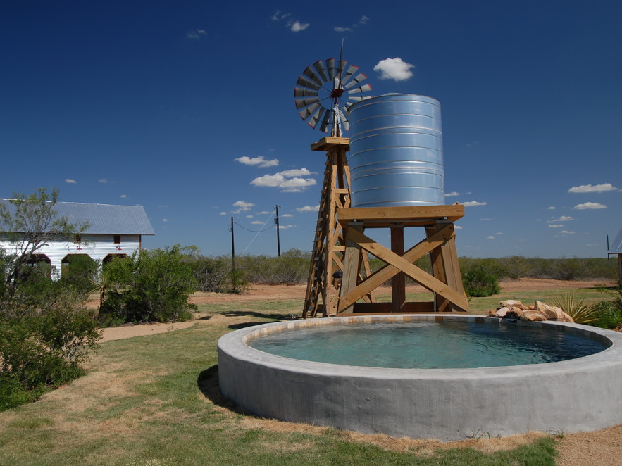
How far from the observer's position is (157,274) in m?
15.4

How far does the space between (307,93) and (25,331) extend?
955 cm

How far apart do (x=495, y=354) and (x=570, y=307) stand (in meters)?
5.73

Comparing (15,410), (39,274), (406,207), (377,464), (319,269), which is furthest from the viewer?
(39,274)

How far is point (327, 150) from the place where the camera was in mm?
13430

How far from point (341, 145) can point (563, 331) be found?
7.41 m

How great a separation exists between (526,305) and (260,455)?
7.08 meters

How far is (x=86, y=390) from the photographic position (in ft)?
23.0

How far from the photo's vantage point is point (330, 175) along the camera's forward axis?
42.5 ft

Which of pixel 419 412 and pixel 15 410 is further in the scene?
pixel 15 410

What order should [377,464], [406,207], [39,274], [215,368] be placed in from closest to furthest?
[377,464]
[215,368]
[406,207]
[39,274]

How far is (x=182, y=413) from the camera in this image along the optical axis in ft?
19.0

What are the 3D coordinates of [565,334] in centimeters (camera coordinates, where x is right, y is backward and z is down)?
(413, -785, 164)

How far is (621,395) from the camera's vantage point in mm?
4921

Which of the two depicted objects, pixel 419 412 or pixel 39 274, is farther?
pixel 39 274

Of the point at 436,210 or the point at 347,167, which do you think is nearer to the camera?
the point at 436,210

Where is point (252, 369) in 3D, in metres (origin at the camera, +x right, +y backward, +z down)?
(-0.67, -5.56, 1.57)

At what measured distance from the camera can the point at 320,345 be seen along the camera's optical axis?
25.0 ft

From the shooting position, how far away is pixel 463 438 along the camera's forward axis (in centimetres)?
446

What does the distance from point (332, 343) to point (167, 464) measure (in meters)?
3.92

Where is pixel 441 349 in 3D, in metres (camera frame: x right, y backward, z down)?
(1.90, -7.05, 1.70)

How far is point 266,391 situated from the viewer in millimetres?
5366

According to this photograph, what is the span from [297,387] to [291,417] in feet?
1.19
